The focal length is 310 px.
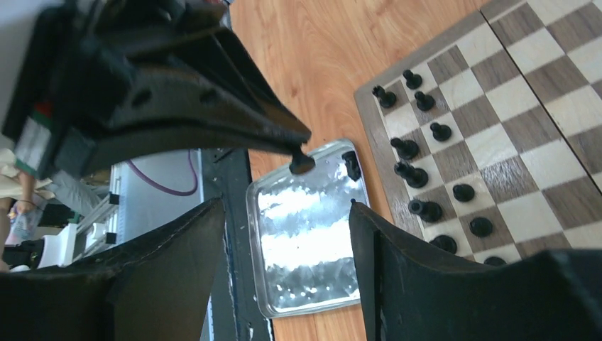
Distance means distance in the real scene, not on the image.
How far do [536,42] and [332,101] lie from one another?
22.2 cm

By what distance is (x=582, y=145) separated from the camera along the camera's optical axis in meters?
0.21

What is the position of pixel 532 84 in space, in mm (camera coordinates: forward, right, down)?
(240, 187, -67)

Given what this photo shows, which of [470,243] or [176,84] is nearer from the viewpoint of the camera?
[176,84]

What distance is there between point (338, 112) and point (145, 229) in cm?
53.3

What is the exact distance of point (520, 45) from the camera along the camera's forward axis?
253 millimetres

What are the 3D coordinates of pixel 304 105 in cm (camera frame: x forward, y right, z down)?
(44.4, 1.0, -9.2)

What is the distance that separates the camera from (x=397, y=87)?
1.055ft

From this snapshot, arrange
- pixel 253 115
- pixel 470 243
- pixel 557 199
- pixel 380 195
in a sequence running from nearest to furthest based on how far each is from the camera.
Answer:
pixel 253 115
pixel 557 199
pixel 470 243
pixel 380 195

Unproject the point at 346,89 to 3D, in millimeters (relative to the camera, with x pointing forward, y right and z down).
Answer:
(400, 63, -104)

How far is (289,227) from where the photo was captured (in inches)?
15.76

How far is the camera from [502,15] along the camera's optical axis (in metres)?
0.27

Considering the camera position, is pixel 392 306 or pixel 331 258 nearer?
pixel 392 306

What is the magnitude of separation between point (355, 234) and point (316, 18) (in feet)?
1.42

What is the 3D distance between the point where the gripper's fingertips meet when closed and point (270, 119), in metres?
0.05

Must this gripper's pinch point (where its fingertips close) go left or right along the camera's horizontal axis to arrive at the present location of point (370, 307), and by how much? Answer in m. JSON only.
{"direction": "right", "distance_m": 0.032}

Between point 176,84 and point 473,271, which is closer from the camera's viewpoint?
point 473,271

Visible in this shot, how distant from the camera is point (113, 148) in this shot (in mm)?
108

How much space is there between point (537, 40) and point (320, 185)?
25.0cm

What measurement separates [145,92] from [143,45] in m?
0.02

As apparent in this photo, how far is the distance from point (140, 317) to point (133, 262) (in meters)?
0.01

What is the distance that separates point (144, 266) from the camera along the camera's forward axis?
0.241ft

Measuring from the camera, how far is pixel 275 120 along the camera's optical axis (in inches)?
6.57

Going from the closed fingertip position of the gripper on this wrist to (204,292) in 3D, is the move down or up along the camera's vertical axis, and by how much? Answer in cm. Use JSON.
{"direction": "down", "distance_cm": 3.0}

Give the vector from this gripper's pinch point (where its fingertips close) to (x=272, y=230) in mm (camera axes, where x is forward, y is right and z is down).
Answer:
(271, -30, 67)

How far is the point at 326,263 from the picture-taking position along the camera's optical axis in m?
0.35

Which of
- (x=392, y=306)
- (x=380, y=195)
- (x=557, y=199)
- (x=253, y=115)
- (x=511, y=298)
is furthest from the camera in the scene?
(x=380, y=195)
